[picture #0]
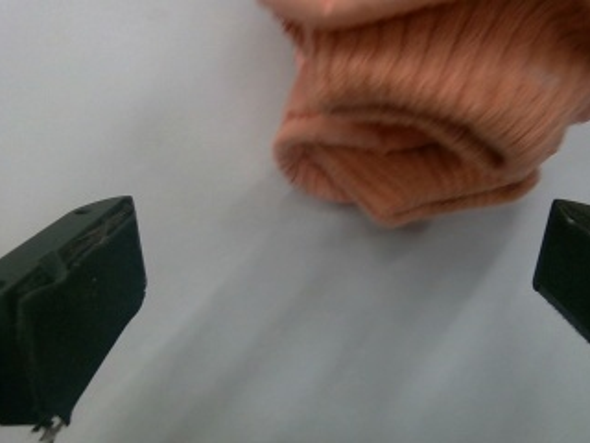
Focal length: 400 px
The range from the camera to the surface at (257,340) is 0.133 m.
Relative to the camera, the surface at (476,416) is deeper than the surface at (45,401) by 0.069 m.
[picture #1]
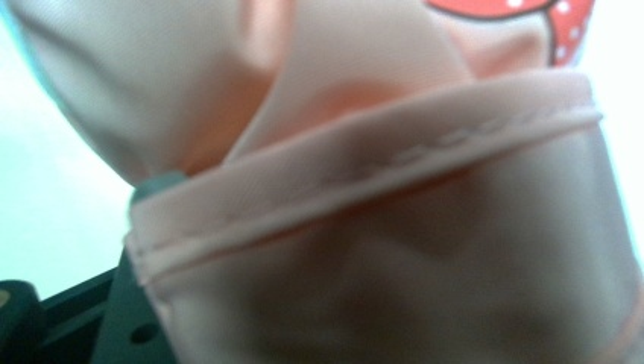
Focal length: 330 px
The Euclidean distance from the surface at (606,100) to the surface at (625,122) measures 0.022 m.
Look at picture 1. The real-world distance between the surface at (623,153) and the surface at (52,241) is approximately 0.453 m.
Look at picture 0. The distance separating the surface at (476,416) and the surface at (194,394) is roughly 0.091 m.
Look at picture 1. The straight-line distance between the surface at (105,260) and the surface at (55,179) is 0.083 m.
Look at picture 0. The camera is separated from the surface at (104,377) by 0.128 m.
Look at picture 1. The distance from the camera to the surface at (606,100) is 0.279 m.
